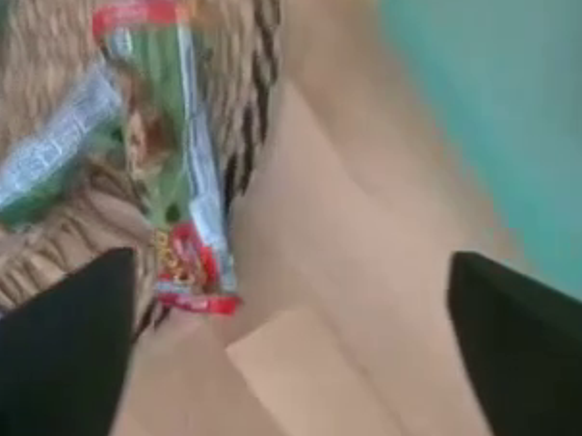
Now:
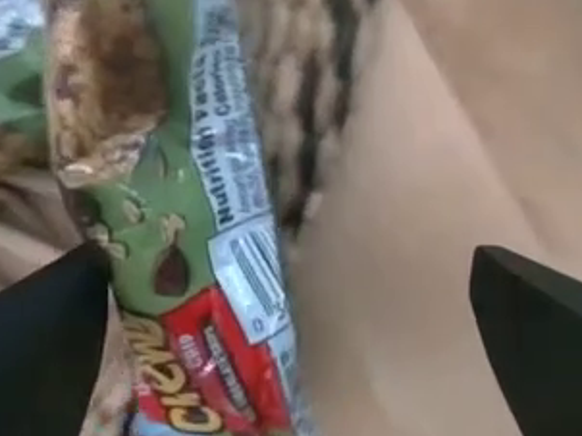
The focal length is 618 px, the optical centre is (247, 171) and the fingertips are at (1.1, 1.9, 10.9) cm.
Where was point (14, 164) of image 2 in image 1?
[112, 168]
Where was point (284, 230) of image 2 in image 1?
[236, 191]
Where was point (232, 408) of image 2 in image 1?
[198, 274]
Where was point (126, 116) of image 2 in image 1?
[156, 151]
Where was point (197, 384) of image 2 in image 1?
[183, 263]
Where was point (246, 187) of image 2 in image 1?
[207, 178]
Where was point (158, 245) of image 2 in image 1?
[167, 203]
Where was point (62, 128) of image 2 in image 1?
[132, 156]
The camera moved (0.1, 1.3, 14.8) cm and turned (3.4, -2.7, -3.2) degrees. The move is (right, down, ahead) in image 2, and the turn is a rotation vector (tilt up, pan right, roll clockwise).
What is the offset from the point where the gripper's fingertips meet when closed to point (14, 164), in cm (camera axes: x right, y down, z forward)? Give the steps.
Same point in image 1: (112, 168)
Lens distortion: small
With the camera's turn undone = (112, 168) rotated by (-3.4, 2.7, 3.2) degrees = (141, 198)
Shift in x = 141 − 14 = 127 px
Pixels from centre = 141 − 247 = -106 px
Depth = (focal length × move right − pixels from centre × move ahead) / shift = (618 × 0.1 − (-106) × 14.8) / 127 = (61.8 − (-1568.8)) / 127 = 1630.6 / 127 = 12.8 cm
Right of the camera = (x − centre x) × depth / focal length = (14 − 247) × 12.8 / 618 = -4.8 cm
Down from the camera = (y − centre y) × depth / focal length = (164 − 171) × 12.8 / 618 = -0.1 cm
From the fingertips = (right, down, depth) − fingertips = (-4.8, -0.1, 12.8) − (1.1, 1.9, 10.9) = (-5.9, -2.0, 1.9) cm
Between the fingers? no
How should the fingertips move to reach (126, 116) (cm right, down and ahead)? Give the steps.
Same point in image 1: (156, 151)
Lens distortion: small
With the camera's turn undone = (156, 151) rotated by (-3.4, 2.7, 3.2) degrees = (186, 183)
Shift in y = 183 − 116 = 67 px
Pixels from centre = 183 − 171 = 12 px
Depth = (focal length × move down − pixels from centre × move ahead) / shift = (618 × 1.3 − 12 × 14.8) / 67 = (803.4 − 177.6) / 67 = 625.8 / 67 = 9.3 cm
Right of the camera = (x − centre x) × depth / focal length = (126 − 247) × 9.3 / 618 = -1.8 cm
Down from the camera = (y − centre y) × depth / focal length = (116 − 171) × 9.3 / 618 = -0.8 cm
From the fingertips = (right, down, depth) − fingertips = (-1.8, -0.8, 9.3) − (1.1, 1.9, 10.9) = (-2.9, -2.7, -1.6) cm
Between the fingers? no
